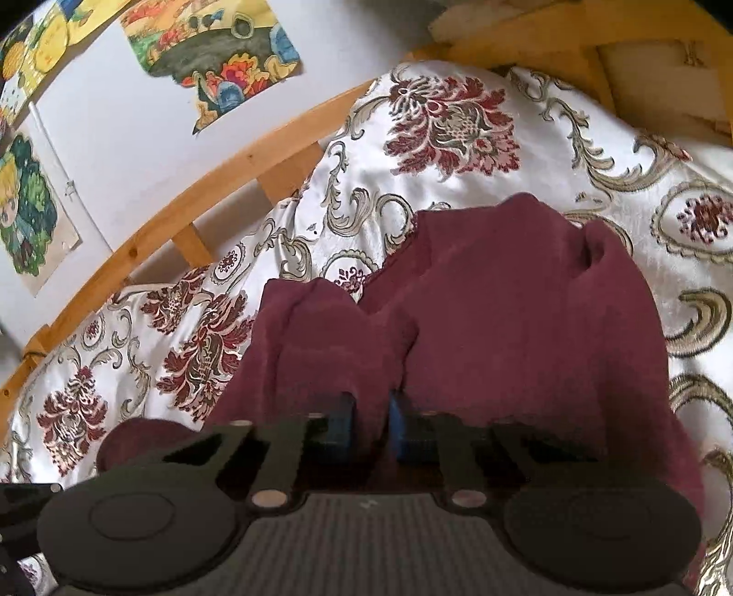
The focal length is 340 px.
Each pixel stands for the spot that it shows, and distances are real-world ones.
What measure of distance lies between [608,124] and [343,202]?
0.284 metres

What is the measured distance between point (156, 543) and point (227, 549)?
1.3 cm

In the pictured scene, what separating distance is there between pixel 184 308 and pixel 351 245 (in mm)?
329

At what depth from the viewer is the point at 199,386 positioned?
34.1 cm

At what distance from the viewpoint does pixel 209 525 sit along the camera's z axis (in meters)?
0.046

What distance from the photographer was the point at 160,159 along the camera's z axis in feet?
1.662

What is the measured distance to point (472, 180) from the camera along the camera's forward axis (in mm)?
277

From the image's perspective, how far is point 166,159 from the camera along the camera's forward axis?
0.510 meters

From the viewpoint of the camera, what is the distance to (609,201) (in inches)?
7.35

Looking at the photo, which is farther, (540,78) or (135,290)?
(135,290)

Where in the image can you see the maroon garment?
[504, 312]

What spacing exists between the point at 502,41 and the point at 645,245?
0.333 m

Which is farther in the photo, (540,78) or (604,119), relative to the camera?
(540,78)

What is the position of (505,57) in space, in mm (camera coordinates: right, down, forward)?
(168, -325, 306)

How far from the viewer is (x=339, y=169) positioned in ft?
1.299

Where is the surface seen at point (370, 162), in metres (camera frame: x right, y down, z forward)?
(0.000, -0.171, 0.346)

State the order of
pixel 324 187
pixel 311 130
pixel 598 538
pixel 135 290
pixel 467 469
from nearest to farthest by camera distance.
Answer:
1. pixel 598 538
2. pixel 467 469
3. pixel 324 187
4. pixel 311 130
5. pixel 135 290

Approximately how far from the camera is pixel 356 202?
1.120 feet
